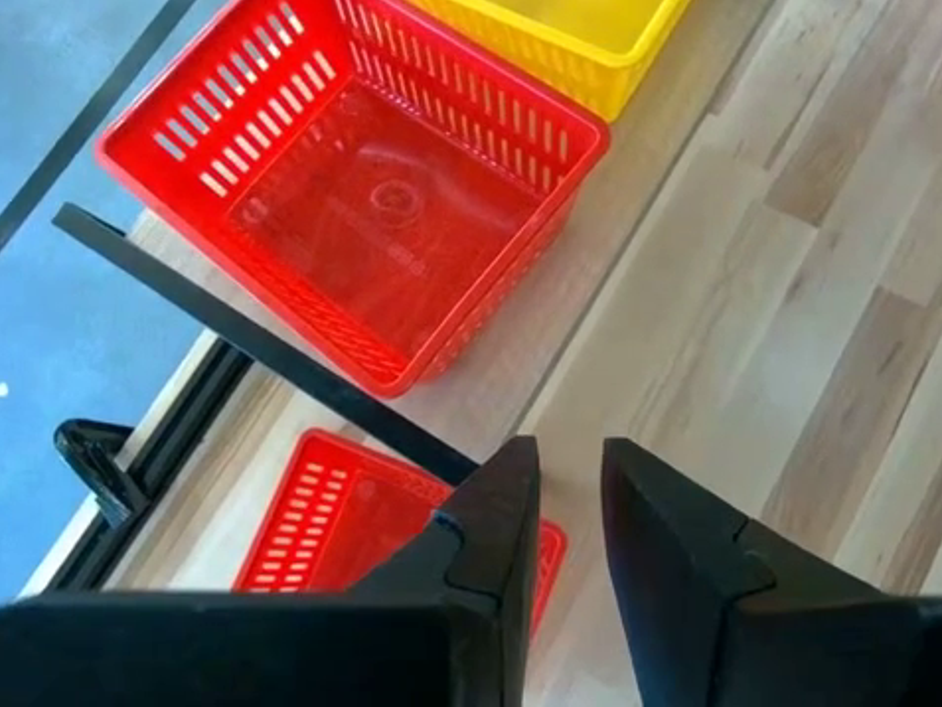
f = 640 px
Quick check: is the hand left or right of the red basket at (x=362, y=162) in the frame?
right
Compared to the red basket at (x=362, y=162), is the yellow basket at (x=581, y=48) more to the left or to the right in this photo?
right
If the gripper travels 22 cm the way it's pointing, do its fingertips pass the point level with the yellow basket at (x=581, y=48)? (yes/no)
yes
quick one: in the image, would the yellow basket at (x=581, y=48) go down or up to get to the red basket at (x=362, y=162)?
down
